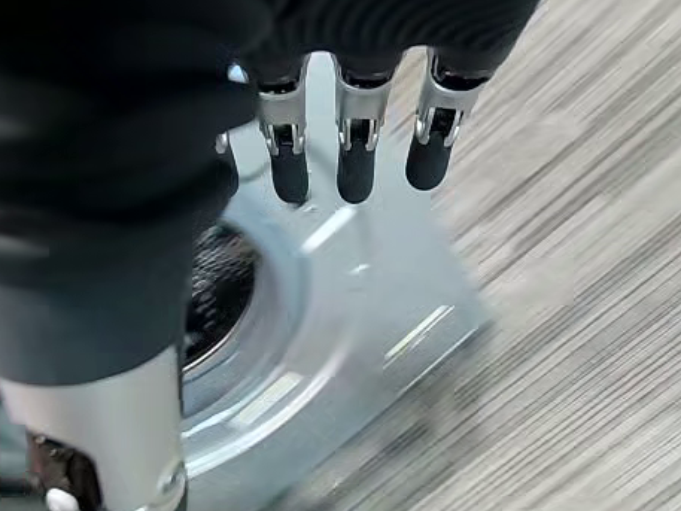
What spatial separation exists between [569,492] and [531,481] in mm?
43

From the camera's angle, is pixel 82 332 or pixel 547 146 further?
pixel 547 146

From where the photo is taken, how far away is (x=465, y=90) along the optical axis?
0.131 meters

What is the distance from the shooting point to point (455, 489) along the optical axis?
61.6cm

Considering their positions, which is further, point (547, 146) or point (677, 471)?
point (547, 146)

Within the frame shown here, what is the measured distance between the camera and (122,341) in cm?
6.2

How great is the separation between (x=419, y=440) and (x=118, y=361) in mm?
671

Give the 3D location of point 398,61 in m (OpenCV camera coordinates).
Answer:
(0.012, -0.040, 0.105)

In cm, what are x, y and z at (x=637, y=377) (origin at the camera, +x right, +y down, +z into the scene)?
(36.4, 15.2, 59.0)

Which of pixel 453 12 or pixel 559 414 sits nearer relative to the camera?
pixel 453 12

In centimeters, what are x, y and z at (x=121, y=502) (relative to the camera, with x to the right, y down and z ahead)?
(-3.6, 4.0, 7.1)

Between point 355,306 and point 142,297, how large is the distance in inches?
16.41

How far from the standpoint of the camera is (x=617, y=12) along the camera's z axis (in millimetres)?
877

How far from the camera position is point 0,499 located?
36.1cm

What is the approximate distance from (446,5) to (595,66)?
902 millimetres

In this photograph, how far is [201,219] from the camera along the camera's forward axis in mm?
65

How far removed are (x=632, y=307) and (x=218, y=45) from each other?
70.5 cm

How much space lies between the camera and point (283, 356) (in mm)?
477

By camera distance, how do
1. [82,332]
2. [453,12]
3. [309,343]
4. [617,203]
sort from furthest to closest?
[617,203] → [309,343] → [453,12] → [82,332]

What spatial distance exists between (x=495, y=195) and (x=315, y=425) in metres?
0.492

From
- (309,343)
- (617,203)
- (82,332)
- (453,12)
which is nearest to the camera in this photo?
(82,332)

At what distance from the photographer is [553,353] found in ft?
2.127

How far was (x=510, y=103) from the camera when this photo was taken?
894 mm
